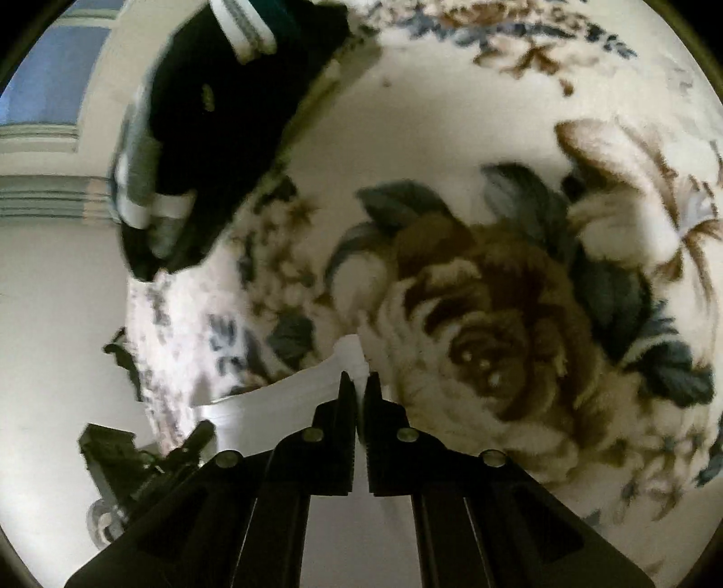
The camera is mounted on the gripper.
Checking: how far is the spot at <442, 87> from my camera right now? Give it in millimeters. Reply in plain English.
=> About 122 mm from the camera.
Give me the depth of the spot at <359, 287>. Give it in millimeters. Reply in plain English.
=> Close to 155 mm.
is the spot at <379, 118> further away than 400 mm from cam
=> no
